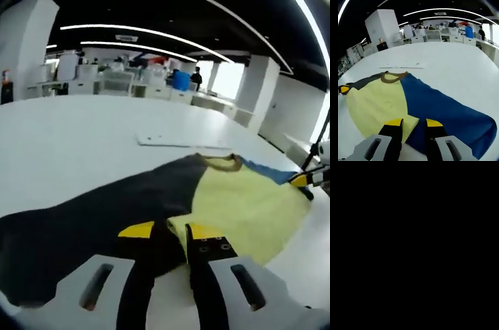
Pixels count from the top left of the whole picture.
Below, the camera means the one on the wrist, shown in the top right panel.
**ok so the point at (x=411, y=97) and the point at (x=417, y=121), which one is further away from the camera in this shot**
The point at (x=411, y=97)

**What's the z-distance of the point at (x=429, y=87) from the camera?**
About 198 mm

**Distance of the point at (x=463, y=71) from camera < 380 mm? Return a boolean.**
True

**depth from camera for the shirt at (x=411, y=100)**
About 174 mm

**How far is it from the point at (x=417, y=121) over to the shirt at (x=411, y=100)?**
About 61 mm

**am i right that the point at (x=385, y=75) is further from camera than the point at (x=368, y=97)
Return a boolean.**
True

